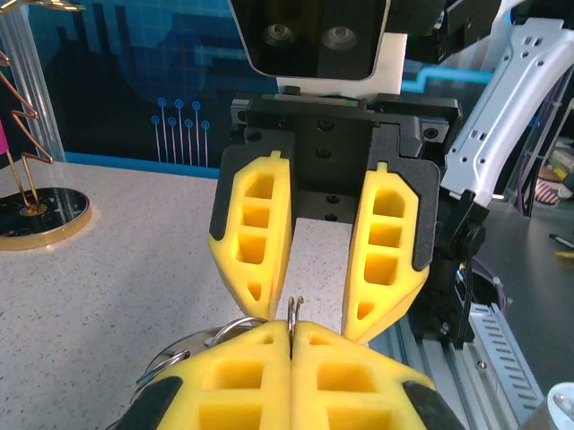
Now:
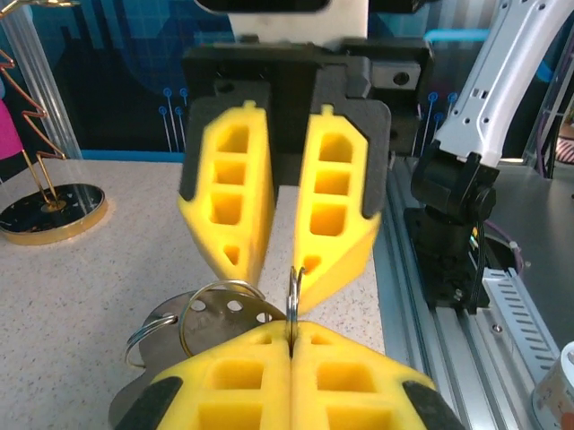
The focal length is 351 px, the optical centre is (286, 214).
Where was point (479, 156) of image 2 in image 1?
[473, 194]
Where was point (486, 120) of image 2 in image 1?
[482, 161]
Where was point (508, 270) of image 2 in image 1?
[491, 305]
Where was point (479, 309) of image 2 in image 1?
[465, 344]
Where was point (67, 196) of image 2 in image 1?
[49, 200]
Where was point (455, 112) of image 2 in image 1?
[453, 150]
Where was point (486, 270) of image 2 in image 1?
[472, 304]
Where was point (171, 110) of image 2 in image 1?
[164, 120]
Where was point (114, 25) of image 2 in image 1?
[113, 31]
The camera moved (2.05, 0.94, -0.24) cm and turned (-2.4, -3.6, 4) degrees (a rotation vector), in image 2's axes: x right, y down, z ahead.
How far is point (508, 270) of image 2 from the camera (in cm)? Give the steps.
Same point in image 1: (491, 305)
Lens distortion: small
With the camera's turn undone = (491, 305) rotated by (2.4, 3.6, -4) degrees = (525, 277)
Parallax in x = 525 - 508 = 17 px
Pixels from centre = 525 - 286 = 239 px
Depth = (focal length * move right - pixels from centre * move ahead) / parallax = (351 * 2.05 - 239 * (-0.24)) / 17 = (719.55 - (-57.36)) / 17 = 776.91 / 17 = 45.7 cm
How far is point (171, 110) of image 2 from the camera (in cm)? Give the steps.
Same point in image 1: (164, 120)
Lens distortion: small
With the camera's turn undone = (164, 120) rotated by (2.4, 3.6, -4) degrees = (180, 114)
Parallax in x = 180 - 171 = 9 px, too small to triangulate
Estimated depth: about 75.3 cm
